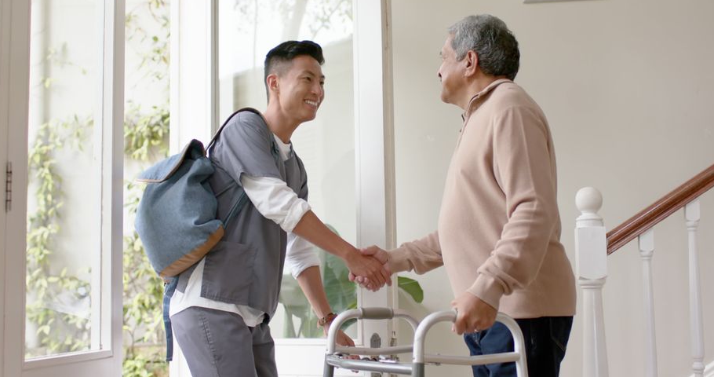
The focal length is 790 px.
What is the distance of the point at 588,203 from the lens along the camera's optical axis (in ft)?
7.26

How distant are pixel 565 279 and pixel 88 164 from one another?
4.13 ft

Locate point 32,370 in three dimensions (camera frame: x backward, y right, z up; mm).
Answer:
(-1785, -733, -410)

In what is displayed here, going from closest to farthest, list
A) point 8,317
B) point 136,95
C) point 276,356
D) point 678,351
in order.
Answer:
point 8,317 < point 276,356 < point 678,351 < point 136,95

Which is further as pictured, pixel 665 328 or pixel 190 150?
pixel 665 328

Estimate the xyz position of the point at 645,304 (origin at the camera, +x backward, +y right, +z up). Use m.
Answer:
(-2.66, 0.96, -0.39)

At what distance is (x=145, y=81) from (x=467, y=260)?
3.13 meters

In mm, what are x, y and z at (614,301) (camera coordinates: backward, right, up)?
(-3298, 1071, -468)

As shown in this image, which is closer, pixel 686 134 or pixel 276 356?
pixel 276 356

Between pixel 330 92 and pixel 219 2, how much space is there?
55 centimetres

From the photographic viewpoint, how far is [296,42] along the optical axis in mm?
2204

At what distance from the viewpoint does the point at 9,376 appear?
170cm

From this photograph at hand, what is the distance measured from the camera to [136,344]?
4.31 m

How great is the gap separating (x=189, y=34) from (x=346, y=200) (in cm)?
81

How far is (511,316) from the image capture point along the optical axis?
1681 millimetres

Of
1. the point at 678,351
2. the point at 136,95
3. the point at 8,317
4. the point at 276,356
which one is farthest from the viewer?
the point at 136,95

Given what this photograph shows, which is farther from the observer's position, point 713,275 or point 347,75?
point 713,275

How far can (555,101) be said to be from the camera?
336 cm

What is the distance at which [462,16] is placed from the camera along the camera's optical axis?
3.41m

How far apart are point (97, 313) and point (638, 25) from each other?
251cm

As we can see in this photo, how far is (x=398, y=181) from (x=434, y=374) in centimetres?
82

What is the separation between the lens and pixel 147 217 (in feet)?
6.11

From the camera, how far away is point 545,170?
64.4 inches
